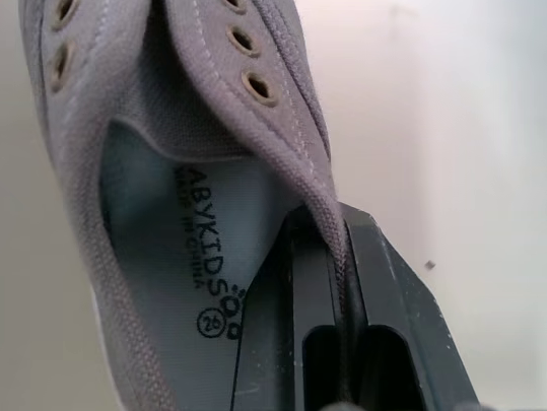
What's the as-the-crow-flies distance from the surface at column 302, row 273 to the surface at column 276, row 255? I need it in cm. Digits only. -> 1.5
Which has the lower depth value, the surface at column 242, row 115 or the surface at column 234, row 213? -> surface at column 242, row 115
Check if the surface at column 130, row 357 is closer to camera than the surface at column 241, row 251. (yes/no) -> Yes
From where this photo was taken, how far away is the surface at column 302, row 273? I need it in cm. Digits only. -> 6.8
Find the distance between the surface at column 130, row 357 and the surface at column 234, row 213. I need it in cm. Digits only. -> 3.8
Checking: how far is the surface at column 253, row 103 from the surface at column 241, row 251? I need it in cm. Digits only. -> 3.7
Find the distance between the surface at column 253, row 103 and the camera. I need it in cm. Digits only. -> 6.8
